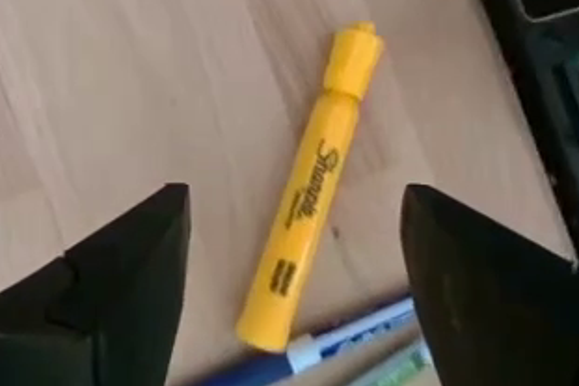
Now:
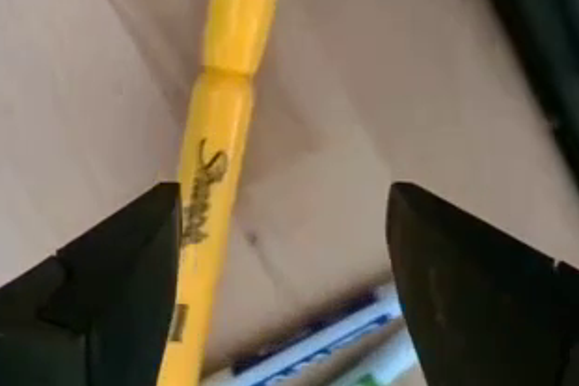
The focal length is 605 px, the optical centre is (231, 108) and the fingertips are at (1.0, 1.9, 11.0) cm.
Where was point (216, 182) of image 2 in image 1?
[328, 171]
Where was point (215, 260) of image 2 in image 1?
[318, 233]
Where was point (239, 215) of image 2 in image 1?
[333, 206]
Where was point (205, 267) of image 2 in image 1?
[312, 237]
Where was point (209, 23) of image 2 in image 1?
[333, 58]
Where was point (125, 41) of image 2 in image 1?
[266, 68]
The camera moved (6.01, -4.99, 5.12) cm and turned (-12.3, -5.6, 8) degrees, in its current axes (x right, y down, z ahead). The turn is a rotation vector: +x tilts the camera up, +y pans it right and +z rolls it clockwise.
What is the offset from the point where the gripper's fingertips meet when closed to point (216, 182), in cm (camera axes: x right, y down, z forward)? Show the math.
Match in image 1: (328, 171)
Lens distortion: small
Without the rotation = (328, 171) rotated by (12.3, 5.6, -8) degrees = (389, 22)
Parallax in x = 389 - 216 = 173 px
Pixels from centre = 389 - 231 = 158 px
Depth = (focal length * move right - pixels from centre * move ahead) / parallax = (605 * 6.01 - 158 * 5.12) / 173 = (3636.05 - 808.96) / 173 = 2827.09 / 173 = 16.3 cm
Right of the camera = (x - centre x) * depth / focal length = (216 - 231) * 16.3 / 605 = -0.4 cm
Down from the camera = (y - centre y) * depth / focal length = (182 - 108) * 16.3 / 605 = 2.0 cm
From the fingertips = (right, down, depth) - fingertips = (-0.4, 2.0, 16.3) - (1.0, 1.9, 11.0) = (-1.4, 0.1, 5.3) cm
Is that point where the fingertips would close? no
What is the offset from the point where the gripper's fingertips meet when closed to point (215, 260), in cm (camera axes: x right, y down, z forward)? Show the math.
Match in image 1: (318, 233)
Lens distortion: small
Without the rotation = (318, 233) rotated by (12.3, 5.6, -8) degrees = (385, 85)
Parallax in y = 85 - 260 = -175 px
Pixels from centre = 85 - 108 = -23 px
Depth = (focal length * move down - pixels from centre * move ahead) / parallax = (605 * (-4.99) - (-23) * 5.12) / (-175) = (-3018.95 - (-117.76)) / (-175) = -2901.19 / (-175) = 16.6 cm
Right of the camera = (x - centre x) * depth / focal length = (215 - 231) * 16.6 / 605 = -0.4 cm
Down from the camera = (y - centre y) * depth / focal length = (260 - 108) * 16.6 / 605 = 4.2 cm
From the fingertips = (right, down, depth) - fingertips = (-0.4, 4.2, 16.6) - (1.0, 1.9, 11.0) = (-1.4, 2.3, 5.6) cm
Is that point where the fingertips would close? no
